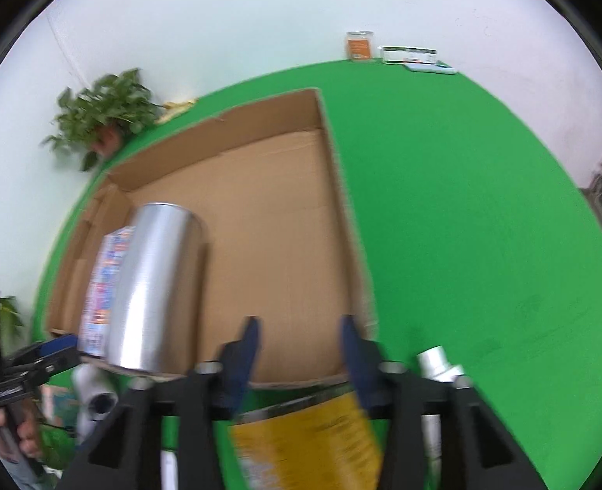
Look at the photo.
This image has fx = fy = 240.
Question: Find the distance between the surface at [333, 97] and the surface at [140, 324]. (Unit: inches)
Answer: 20 in

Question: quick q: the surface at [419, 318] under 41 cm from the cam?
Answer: yes

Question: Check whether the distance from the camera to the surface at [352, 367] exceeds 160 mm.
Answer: no

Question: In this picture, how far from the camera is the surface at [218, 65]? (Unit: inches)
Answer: 24 in

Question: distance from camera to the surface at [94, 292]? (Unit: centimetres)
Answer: 24 cm

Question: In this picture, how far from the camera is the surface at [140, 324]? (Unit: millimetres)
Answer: 152 mm

